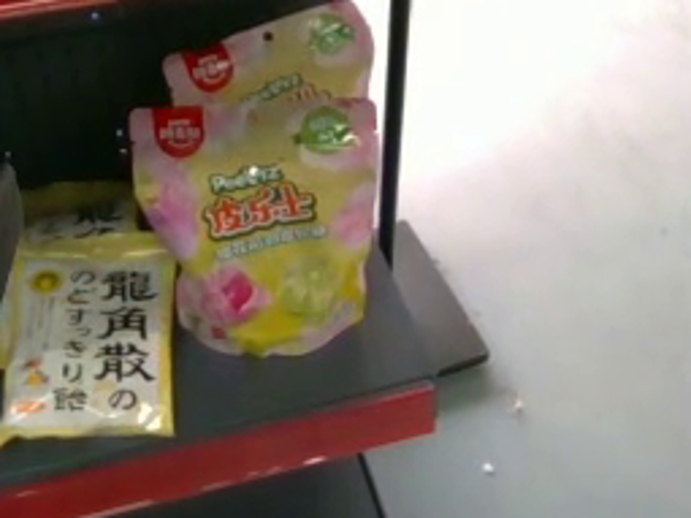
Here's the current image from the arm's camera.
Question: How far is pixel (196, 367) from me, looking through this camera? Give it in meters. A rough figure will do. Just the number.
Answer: 0.70

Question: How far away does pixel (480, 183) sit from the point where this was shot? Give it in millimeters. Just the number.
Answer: 1709

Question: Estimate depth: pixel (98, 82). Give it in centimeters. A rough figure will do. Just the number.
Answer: 78

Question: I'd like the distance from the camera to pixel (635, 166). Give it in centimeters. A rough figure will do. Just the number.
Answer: 177

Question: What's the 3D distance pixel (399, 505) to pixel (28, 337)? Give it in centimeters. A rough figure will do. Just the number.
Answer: 75

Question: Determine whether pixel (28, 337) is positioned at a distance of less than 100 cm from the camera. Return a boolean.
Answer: true

